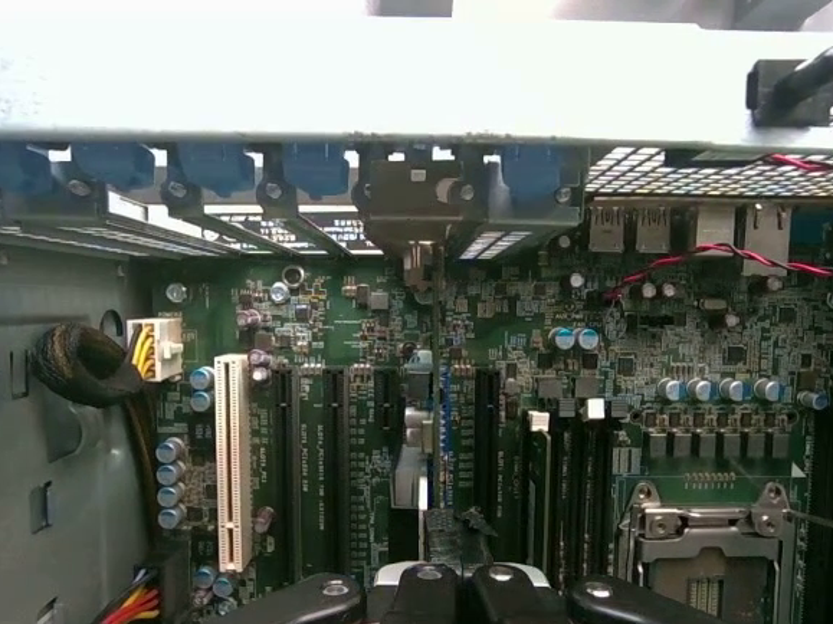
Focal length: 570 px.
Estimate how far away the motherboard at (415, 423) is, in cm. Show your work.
True size: about 27.3 cm
Edge pixels: (158, 413), (812, 440)
Size in the image = sqrt((812 - 158)^2 + (440 - 413)^2) = 655 px
Distance = focal length * true size / size in the image = 570 * 27.3 / 655 = 23.8 cm
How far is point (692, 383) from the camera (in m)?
0.233
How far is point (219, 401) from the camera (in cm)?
22.0
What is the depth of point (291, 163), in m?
0.107
